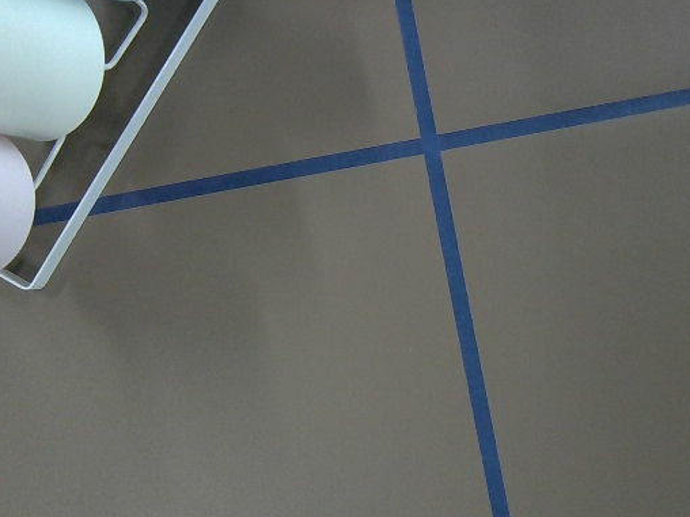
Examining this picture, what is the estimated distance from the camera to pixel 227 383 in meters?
0.385

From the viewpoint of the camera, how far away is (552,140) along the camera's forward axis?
376mm

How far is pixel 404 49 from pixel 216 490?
289 mm

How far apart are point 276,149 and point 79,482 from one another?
23.2cm

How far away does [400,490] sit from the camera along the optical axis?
0.377m

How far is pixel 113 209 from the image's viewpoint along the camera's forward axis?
39.1 centimetres

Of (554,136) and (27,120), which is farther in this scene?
(554,136)

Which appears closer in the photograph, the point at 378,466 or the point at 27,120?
the point at 27,120

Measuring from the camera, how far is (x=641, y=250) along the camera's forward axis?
0.371 m

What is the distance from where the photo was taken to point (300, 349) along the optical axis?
1.255ft

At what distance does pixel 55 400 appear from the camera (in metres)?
0.391

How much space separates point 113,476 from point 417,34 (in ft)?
1.063

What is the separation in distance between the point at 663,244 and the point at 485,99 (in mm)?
138

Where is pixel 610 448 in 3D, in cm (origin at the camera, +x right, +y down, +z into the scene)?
(15.8, 11.3, 37.0)

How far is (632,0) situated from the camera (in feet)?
1.228

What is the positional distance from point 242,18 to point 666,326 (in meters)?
0.317

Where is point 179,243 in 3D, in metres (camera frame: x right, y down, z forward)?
(-0.099, -0.009, 0.388)

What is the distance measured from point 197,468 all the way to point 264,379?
0.066 m

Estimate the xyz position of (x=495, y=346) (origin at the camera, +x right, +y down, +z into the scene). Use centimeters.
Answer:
(9.0, 5.3, 37.5)

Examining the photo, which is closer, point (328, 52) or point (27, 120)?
point (27, 120)

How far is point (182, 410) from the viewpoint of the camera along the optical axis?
0.386 metres
